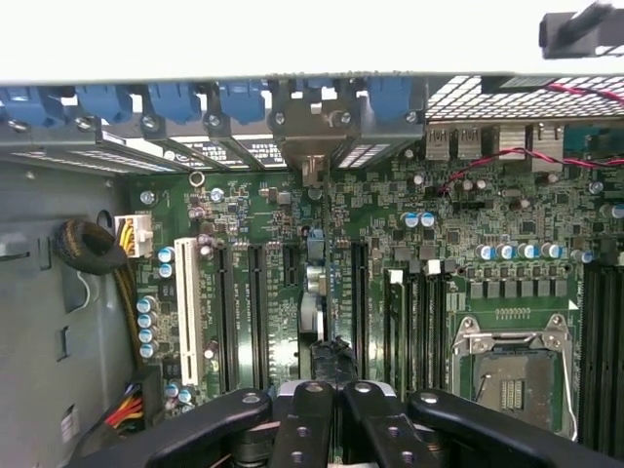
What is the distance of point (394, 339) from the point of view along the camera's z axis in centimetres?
23.5

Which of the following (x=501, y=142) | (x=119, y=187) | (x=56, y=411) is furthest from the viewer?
(x=119, y=187)

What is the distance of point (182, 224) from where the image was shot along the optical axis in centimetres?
22.9

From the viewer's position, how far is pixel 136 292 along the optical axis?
9.09 inches

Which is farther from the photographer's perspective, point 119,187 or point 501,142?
point 119,187

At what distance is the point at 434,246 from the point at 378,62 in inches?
6.63

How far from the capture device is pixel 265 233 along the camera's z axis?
9.06 inches

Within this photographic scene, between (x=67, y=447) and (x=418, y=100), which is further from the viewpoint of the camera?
(x=67, y=447)

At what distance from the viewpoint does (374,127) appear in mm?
120

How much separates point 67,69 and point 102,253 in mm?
125

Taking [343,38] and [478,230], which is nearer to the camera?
[343,38]

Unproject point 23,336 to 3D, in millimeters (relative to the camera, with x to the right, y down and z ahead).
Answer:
(-115, 39, 151)

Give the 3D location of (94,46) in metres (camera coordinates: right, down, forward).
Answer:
(-0.044, -0.039, 0.077)

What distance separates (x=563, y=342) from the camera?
0.770 ft

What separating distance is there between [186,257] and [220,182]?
0.05 meters

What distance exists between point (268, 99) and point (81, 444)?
0.18 metres

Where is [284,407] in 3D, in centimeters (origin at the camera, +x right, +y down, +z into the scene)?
(-0.7, 4.5, 10.1)

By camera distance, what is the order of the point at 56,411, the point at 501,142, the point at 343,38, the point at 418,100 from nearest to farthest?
the point at 343,38 < the point at 418,100 < the point at 56,411 < the point at 501,142

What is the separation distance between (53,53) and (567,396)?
11.77 inches

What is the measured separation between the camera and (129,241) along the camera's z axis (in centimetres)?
20.3

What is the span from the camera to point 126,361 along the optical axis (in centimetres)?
23.1

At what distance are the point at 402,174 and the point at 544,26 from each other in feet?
0.49

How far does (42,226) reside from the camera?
0.16 m
